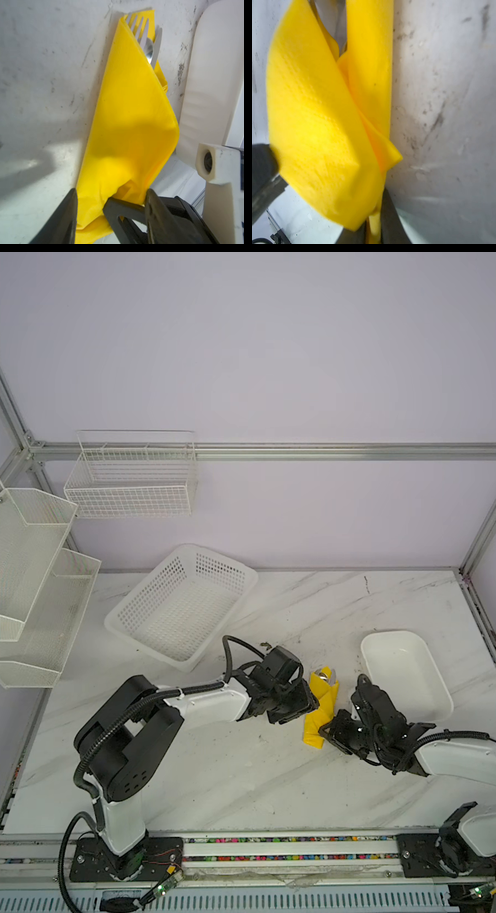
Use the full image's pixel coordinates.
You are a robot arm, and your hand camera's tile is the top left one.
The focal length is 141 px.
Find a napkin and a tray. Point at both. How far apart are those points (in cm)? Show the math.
Napkin: at (129, 123), depth ~ 11.4 cm
Tray: at (220, 69), depth ~ 16.2 cm
Offset in the image plane ~ 12.4 cm
Depth offset = 16.2 - 11.4 = 4.8 cm
Straight-line distance = sqrt(offset in the image plane**2 + depth offset**2) = sqrt(12.4**2 + 4.8**2) = 13.3 cm
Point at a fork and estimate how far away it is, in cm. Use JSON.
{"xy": [144, 34], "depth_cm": 11.6}
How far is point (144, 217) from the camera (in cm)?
12.3
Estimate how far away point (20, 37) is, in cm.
7.5
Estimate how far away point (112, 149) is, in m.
0.120
